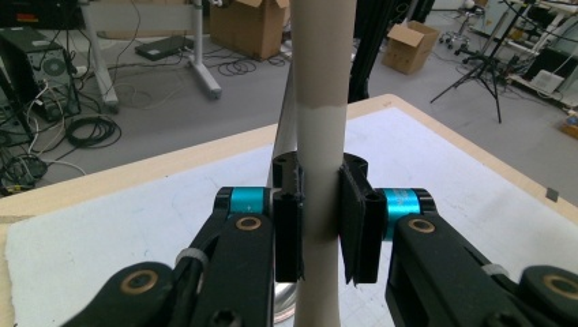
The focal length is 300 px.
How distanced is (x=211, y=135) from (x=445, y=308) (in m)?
1.62

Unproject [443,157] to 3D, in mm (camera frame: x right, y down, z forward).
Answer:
(338, -14, 645)

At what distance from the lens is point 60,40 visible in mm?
2063

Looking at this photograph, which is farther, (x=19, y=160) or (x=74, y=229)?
(x=19, y=160)

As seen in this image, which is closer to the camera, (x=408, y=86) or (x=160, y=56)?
(x=160, y=56)

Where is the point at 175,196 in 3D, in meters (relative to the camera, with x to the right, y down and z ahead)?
(-0.167, 0.049, 0.432)

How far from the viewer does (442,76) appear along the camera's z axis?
2999 mm

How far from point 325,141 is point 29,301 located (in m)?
0.38

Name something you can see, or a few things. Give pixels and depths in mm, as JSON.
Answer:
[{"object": "handle", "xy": [321, 136], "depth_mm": 87}]

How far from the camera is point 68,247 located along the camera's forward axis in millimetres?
349

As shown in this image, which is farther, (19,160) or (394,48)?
(394,48)

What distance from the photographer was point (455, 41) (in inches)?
146.38

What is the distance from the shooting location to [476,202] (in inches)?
21.60

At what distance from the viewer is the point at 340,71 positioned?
3.16 inches

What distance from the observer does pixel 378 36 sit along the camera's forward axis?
1.49 m

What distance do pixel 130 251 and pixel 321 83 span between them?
1.207 ft

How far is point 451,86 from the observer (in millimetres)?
2647

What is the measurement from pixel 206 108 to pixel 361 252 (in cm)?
180.6
